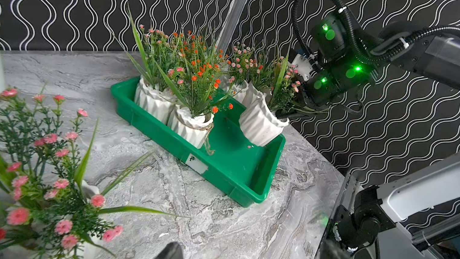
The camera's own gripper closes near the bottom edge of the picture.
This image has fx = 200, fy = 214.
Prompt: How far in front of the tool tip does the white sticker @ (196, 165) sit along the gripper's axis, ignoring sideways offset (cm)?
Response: 29.4 centimeters

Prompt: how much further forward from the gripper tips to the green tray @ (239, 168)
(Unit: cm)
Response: 36.6 centimeters

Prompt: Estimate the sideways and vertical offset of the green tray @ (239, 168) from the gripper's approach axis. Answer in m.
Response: left by 0.032 meters, then down by 0.206 meters

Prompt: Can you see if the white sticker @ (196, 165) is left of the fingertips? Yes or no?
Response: yes

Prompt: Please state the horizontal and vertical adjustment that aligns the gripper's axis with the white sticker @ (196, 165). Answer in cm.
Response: left by 11.5 centimeters, then down by 14.8 centimeters

